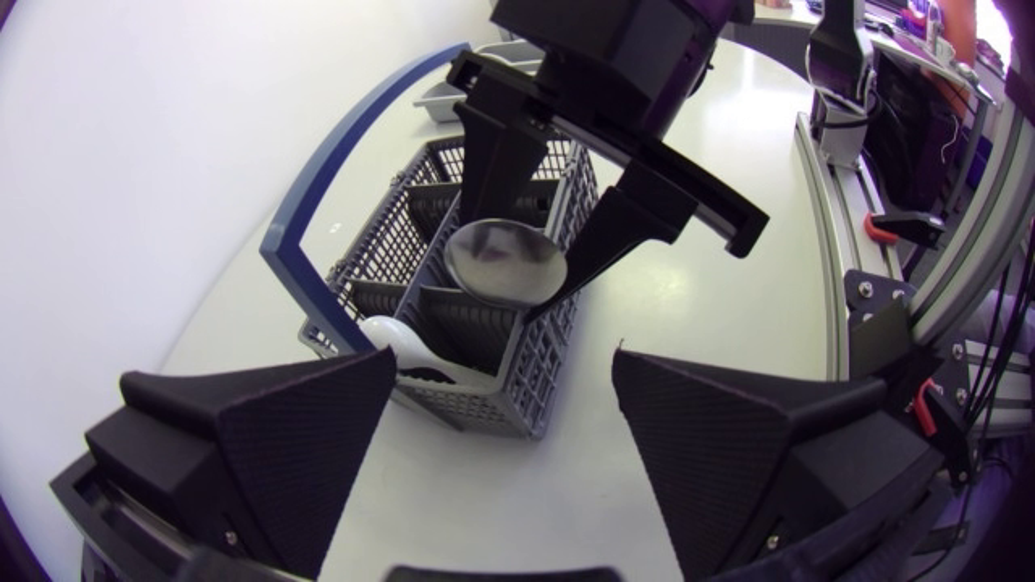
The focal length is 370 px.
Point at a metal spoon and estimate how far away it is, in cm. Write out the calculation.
Pixel: (505, 259)
Edge pixels: (445, 249), (565, 276)
Size in pixels = sqrt((565 - 445)**2 + (276 - 249)**2) = 123 px
Actual size ~ 4.5 cm
Distance from the camera = focal length * actual size / size in pixels = 370 * 4.5 / 123 = 13.5 cm
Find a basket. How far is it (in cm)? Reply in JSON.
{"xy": [461, 325], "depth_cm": 22.9}
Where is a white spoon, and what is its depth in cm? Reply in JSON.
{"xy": [390, 333], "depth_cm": 19.0}
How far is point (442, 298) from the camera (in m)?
0.219
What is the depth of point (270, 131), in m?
0.616
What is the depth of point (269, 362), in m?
0.374
